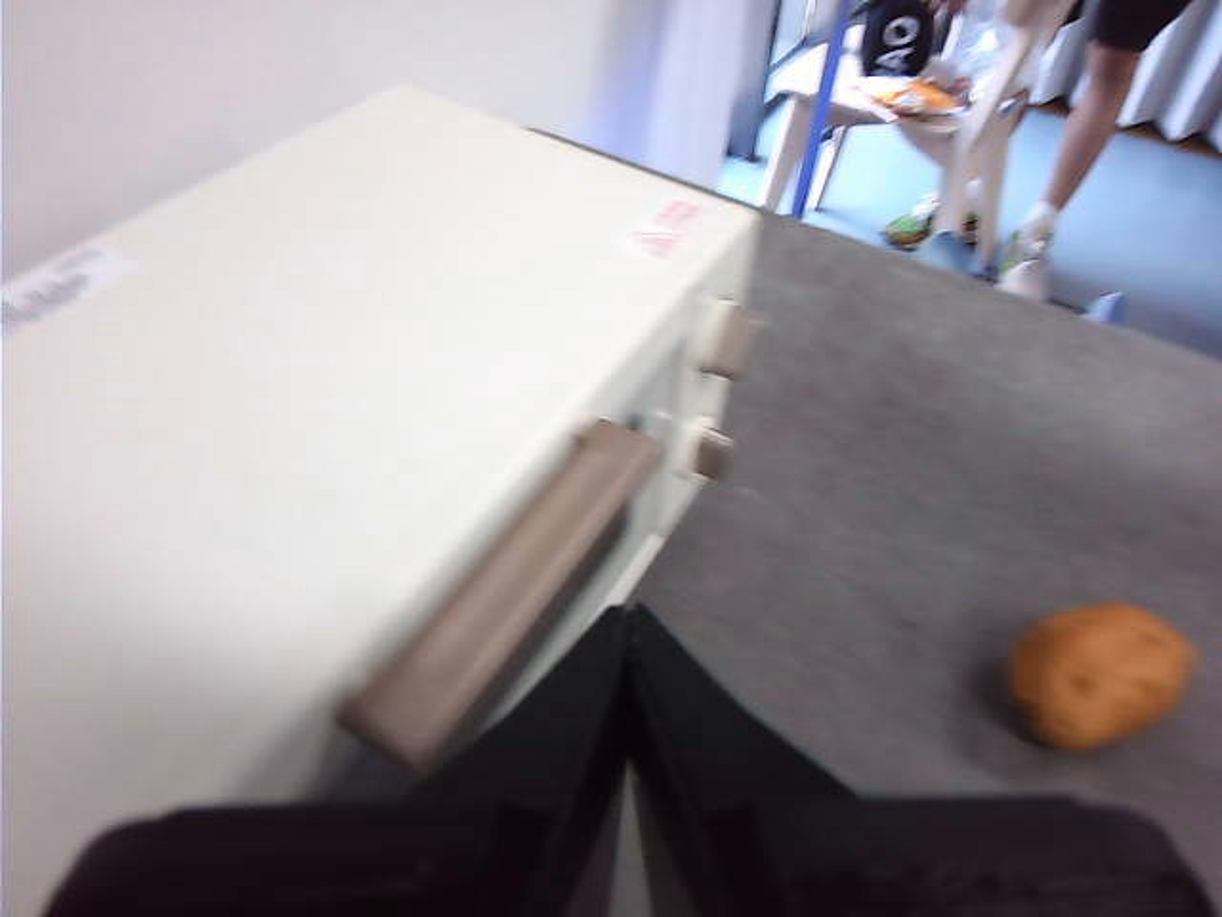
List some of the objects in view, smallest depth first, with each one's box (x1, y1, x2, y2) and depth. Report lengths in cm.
white cabinet: [4, 90, 756, 917]; 26.2 cm
orange round object: [1010, 602, 1197, 749]; 41.0 cm
white chair: [760, 0, 1073, 264]; 164.8 cm

